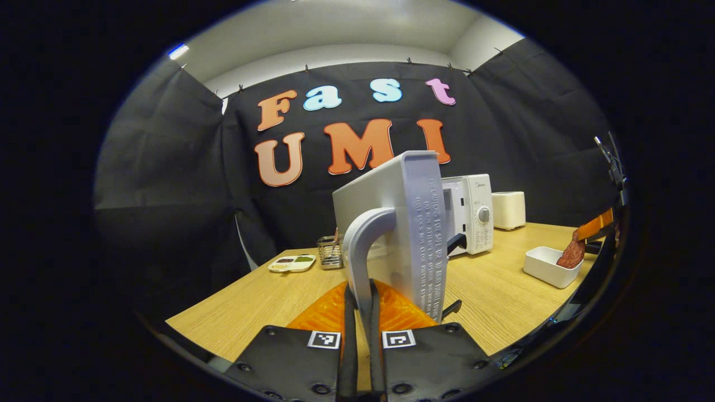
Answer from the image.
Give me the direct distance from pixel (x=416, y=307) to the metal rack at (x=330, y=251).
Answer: 56.1 cm.
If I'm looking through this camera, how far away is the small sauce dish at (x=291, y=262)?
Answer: 63.7 cm.
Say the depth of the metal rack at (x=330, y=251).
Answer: 61.8 cm.
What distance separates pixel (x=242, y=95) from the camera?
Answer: 97.5 cm.
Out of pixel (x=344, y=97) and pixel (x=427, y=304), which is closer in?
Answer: Pixel (x=427, y=304).
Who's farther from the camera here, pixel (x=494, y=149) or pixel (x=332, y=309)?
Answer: Pixel (x=494, y=149).
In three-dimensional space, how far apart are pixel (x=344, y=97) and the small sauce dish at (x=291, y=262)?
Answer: 109.6 cm.
